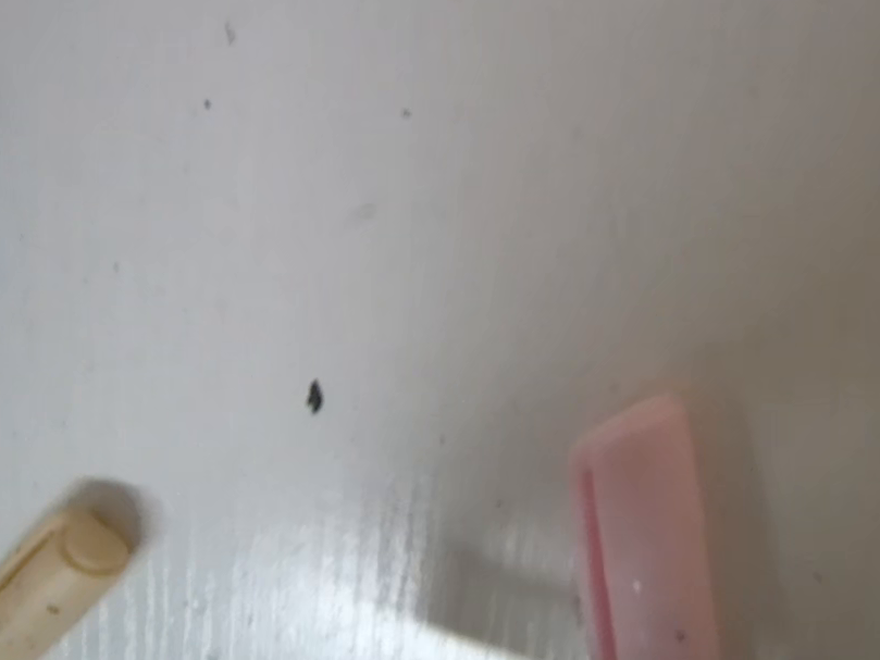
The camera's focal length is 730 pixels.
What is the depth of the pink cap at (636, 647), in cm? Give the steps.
Actual size: about 1.8 cm
Endpoints: (590, 654), (719, 637)
Size in the image = sqrt((719 - 590)^2 + (654 - 637)^2) = 130 px
Distance = focal length * actual size / size in the image = 730 * 1.8 / 130 = 10.1 cm
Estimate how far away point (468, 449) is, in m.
0.107
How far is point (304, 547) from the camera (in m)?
0.119
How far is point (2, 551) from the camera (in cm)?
14.3
